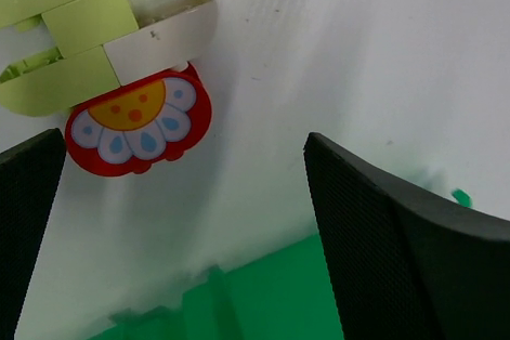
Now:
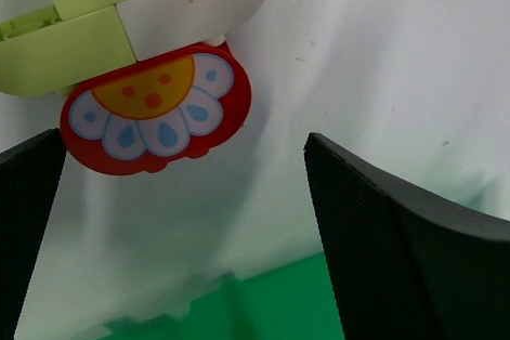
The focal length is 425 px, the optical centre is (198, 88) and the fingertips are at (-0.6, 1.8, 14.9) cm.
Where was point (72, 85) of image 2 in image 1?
[72, 106]
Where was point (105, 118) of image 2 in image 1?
[99, 131]
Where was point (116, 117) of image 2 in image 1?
[107, 129]
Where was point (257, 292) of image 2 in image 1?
[239, 284]
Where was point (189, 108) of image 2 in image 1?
[163, 120]
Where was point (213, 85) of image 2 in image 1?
[180, 101]
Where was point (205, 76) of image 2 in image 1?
[173, 94]
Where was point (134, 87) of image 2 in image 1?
[120, 105]
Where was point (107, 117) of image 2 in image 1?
[101, 130]
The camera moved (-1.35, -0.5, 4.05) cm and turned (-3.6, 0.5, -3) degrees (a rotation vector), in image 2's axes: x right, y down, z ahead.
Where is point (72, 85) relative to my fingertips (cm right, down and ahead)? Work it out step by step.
Same point in image 1: (72, 106)
Lens distortion: small
Corrected for the turn = (72, 106) rotated by (3.6, -0.5, 3) degrees = (68, 73)
Parallax in y = 73 - 85 = -12 px
Pixels from centre = 73 - 88 = -15 px
Depth = (focal length * move down - pixels from centre * move ahead) / parallax = (425 * (-0.5) - (-15) * 4.05) / (-12) = (-212.5 - (-60.75)) / (-12) = -151.75 / (-12) = 12.6 cm
Right of the camera = (x - centre x) * depth / focal length = (72 - 198) * 12.6 / 425 = -3.7 cm
Down from the camera = (y - centre y) * depth / focal length = (85 - 88) * 12.6 / 425 = -0.1 cm
Offset = (right, down, depth) - fingertips = (-3.7, -0.1, 12.6) - (-0.6, 1.8, 14.9) = (-3.1, -1.9, -2.3) cm
If I closed now, would that point be between the fingertips? no
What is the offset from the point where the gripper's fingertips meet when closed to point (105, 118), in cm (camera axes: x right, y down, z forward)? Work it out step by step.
Same point in image 1: (99, 131)
Lens distortion: small
Corrected for the turn = (99, 131) rotated by (3.6, -0.5, 3) degrees = (94, 99)
Parallax in y = 99 - 118 = -19 px
Pixels from centre = 99 - 88 = 11 px
Depth = (focal length * move down - pixels from centre * move ahead) / parallax = (425 * (-0.5) - 11 * 4.05) / (-19) = (-212.5 - 44.55) / (-19) = -257.05 / (-19) = 13.5 cm
Right of the camera = (x - centre x) * depth / focal length = (105 - 198) * 13.5 / 425 = -3.0 cm
Down from the camera = (y - centre y) * depth / focal length = (118 - 88) * 13.5 / 425 = 1.0 cm
Offset = (right, down, depth) - fingertips = (-3.0, 1.0, 13.5) - (-0.6, 1.8, 14.9) = (-2.4, -0.8, -1.4) cm
If I closed now, would that point be between the fingertips? maybe
